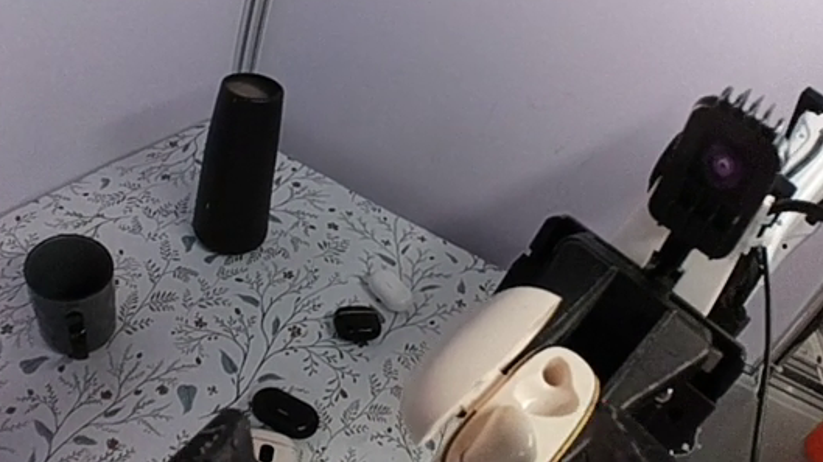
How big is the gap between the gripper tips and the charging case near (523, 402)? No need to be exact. About 4 centimetres straight-line.
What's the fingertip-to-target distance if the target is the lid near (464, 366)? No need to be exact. I'd put it at 2 centimetres.
